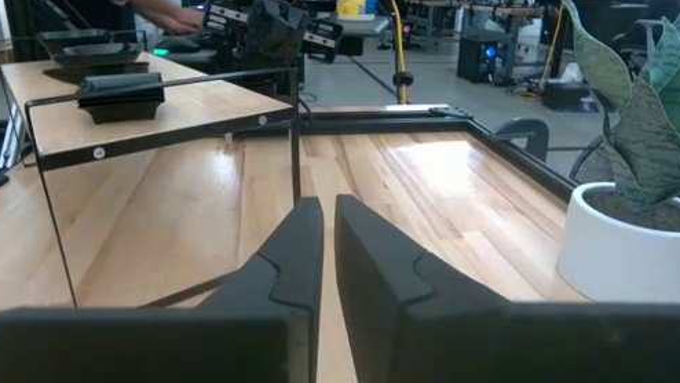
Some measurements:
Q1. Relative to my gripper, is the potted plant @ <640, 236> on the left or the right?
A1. Hmm, right.

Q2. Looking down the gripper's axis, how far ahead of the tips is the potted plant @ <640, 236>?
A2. Approximately 18.9cm.

